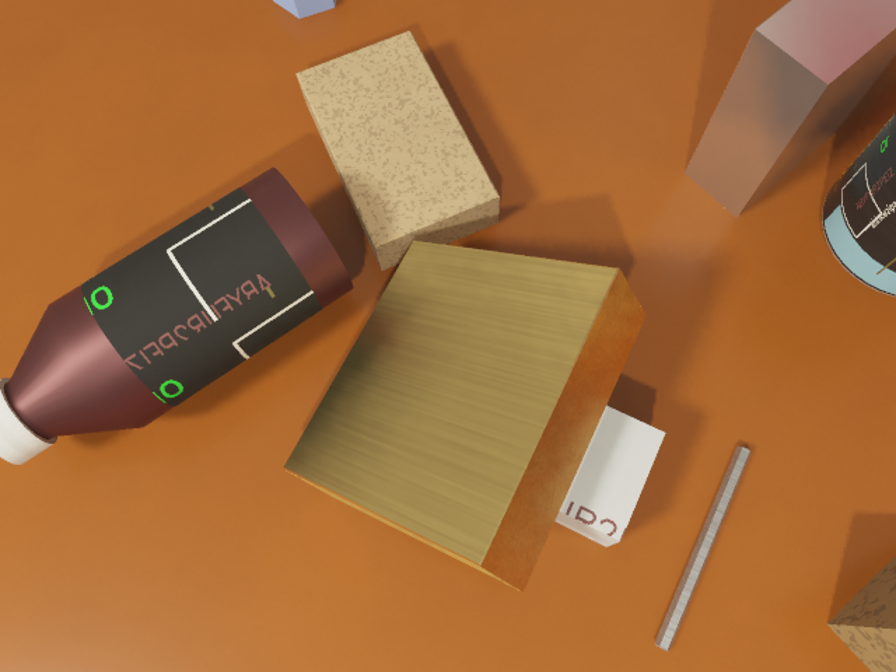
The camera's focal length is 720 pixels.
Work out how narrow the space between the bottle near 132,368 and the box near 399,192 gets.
Around 1.6 centimetres
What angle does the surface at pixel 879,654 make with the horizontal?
Around 90°
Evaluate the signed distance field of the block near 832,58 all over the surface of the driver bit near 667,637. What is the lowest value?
Around 10.2 centimetres
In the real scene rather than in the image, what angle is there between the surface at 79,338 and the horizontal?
Around 6°
